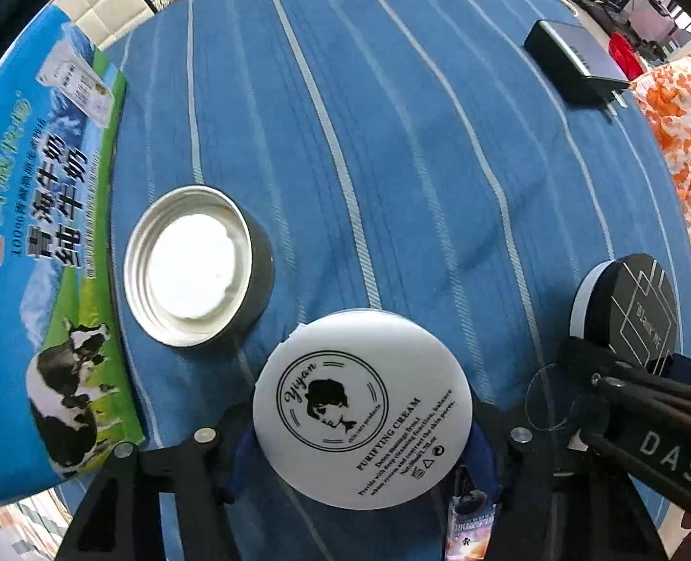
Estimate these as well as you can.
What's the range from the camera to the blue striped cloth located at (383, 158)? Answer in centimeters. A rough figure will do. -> 13
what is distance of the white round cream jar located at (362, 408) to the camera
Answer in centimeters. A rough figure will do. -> 8
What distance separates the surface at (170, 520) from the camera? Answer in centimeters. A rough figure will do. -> 11
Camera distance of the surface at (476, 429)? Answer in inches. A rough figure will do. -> 3
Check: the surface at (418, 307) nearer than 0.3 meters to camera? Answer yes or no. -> yes
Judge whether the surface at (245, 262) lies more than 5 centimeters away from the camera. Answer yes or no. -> yes
